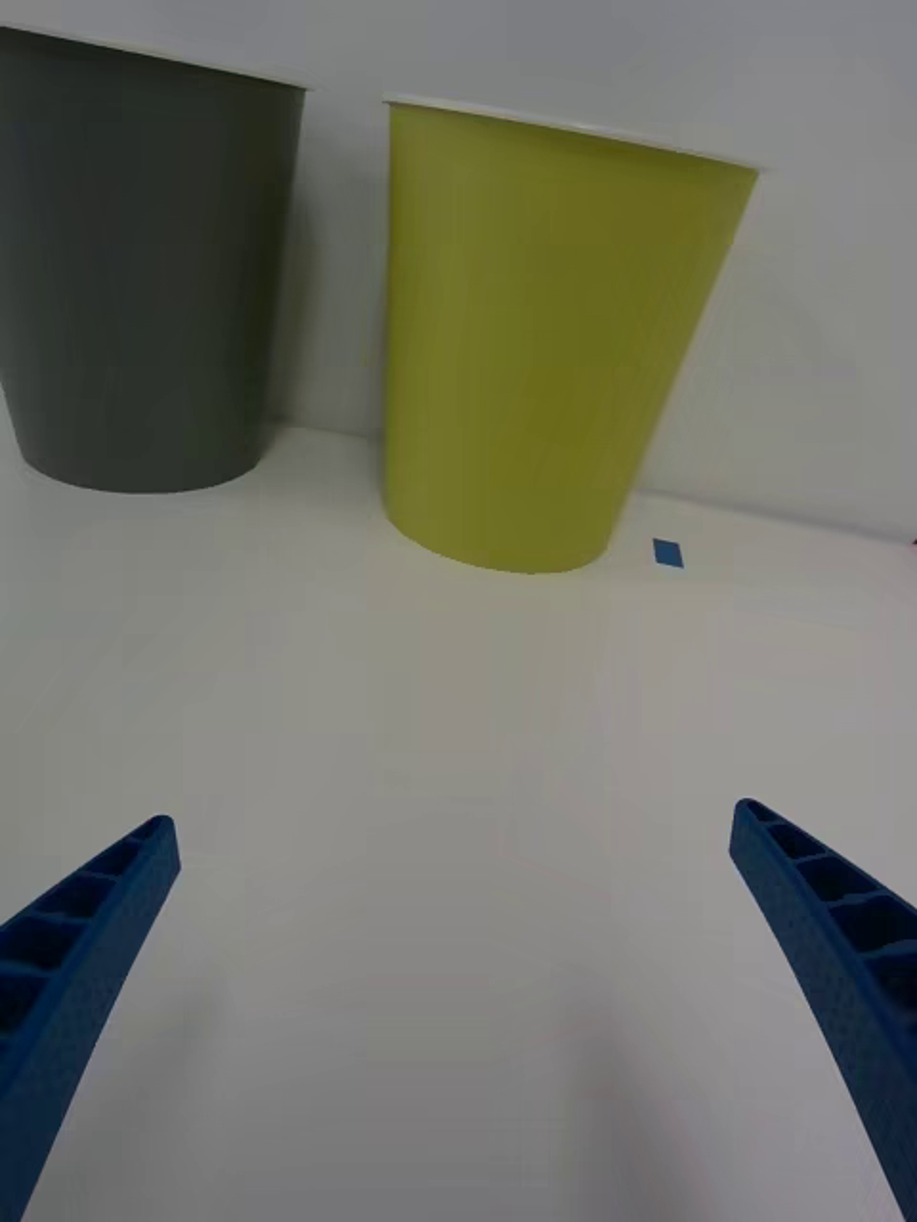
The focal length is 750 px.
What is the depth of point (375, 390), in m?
0.593
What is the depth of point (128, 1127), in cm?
18.5
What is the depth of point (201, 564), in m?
0.409
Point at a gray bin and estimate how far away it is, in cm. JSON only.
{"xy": [142, 243], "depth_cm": 38.3}
